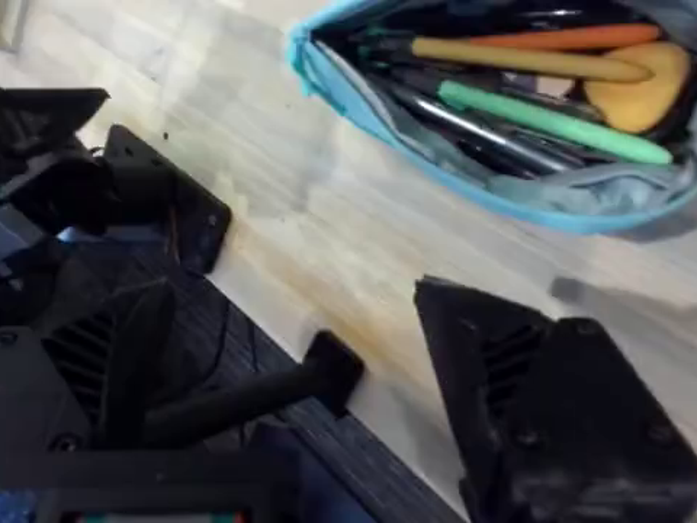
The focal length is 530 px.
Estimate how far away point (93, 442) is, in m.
0.11
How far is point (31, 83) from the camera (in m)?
0.69
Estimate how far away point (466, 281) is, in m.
0.33
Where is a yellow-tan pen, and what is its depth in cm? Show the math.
Position in the image: (532, 63)
Endpoints: (409, 48), (655, 75)
Span in pixels = √((655 − 409)² + (75 − 48)²) = 247 px
True span ≈ 11.7 cm
Depth = focal length × true span ÷ span in pixels = 530 × 11.7 ÷ 247 = 25.1 cm
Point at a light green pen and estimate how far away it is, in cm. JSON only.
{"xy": [553, 122], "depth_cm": 25.3}
